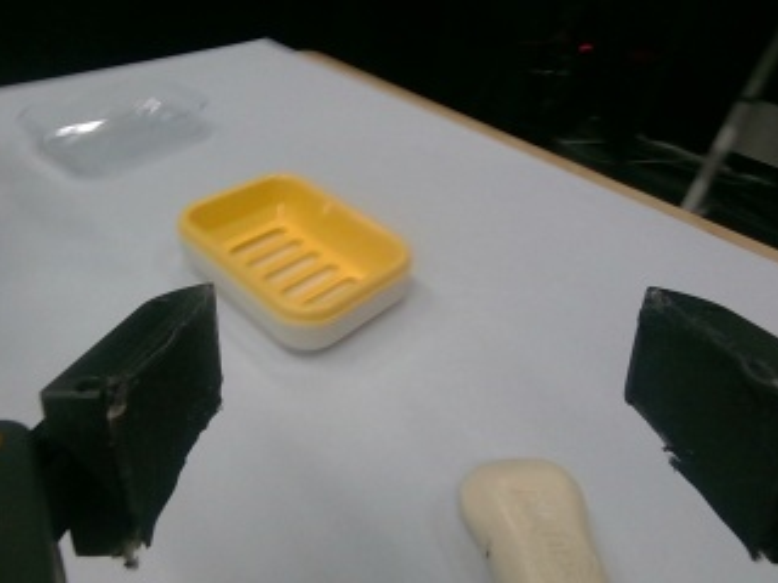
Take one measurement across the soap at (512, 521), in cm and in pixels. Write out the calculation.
Real size: about 4.7 cm
Edges: (465, 521), (589, 521)
Size in pixels = 589 - 465 = 124 px
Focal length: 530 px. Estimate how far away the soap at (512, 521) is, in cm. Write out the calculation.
Distance from the camera = focal length * real size / size in pixels = 530 * 4.7 / 124 = 20.1 cm
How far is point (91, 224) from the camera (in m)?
0.366
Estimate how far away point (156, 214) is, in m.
0.382
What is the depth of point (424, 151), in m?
0.495
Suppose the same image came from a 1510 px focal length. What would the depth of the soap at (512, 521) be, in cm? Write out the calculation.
Distance from the camera = focal length * real size / size in pixels = 1510 * 4.7 / 124 = 57.2 cm
